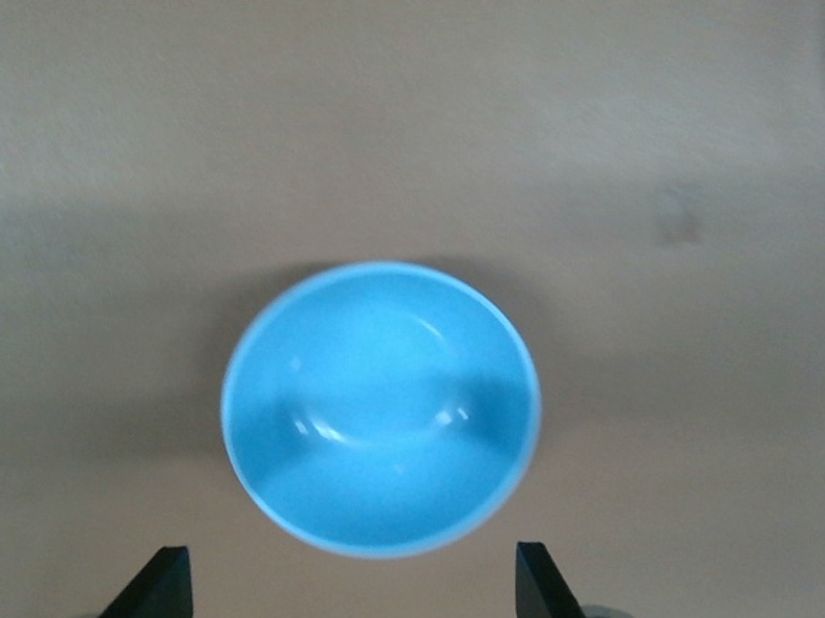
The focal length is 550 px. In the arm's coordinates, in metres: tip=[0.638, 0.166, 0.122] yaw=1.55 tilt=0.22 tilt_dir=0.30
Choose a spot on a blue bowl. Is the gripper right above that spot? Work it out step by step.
Blue bowl: at (381, 394)
Spot straight below the gripper: (352, 401)
Error right in the picture ≈ 0.015 m
Error up in the picture ≈ 0.003 m
Picture right, in the arm's axes = (cos(yaw), sin(yaw)) = (cos(1.55), sin(1.55)) = (0.021, 1.000)
Picture up, in the arm's axes = (-sin(yaw), cos(yaw)) = (-1.000, 0.021)
Move = error right × picture right + error up × picture up = 0.015 × (0.021, 1.000) + 0.003 × (-1.000, 0.021) = (-0.003, 0.015) m
New position = tip + move = (0.638, 0.166) + (-0.003, 0.015) = (0.635, 0.181) m
Length of the move = √((-0.003)² + 0.015²) = 0.015 m
Lined up (within 0.02 m)? 0.015 < 0.02, so yes
